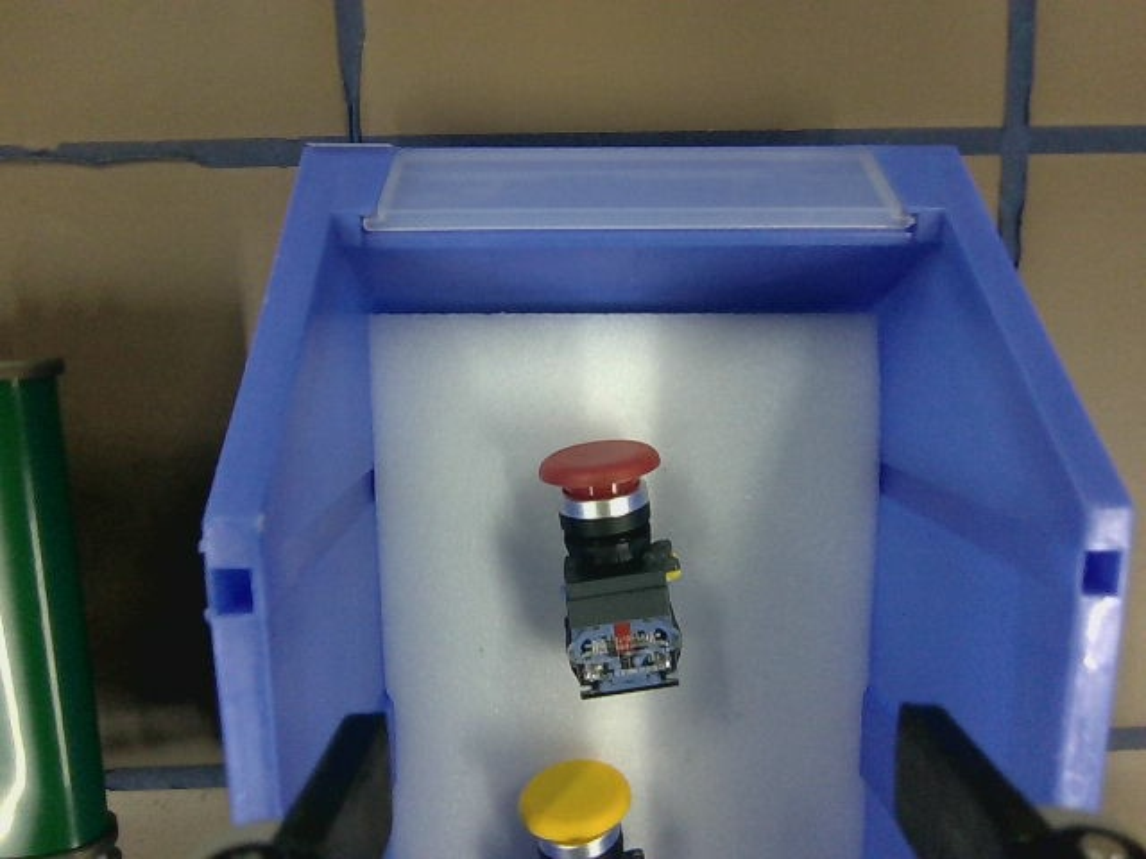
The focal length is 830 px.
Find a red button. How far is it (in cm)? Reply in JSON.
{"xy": [595, 469], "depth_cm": 25.3}
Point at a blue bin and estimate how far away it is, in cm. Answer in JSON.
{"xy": [1005, 505], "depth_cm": 21.3}
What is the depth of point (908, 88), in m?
0.302
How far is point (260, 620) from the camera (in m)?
0.179
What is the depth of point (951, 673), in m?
0.242
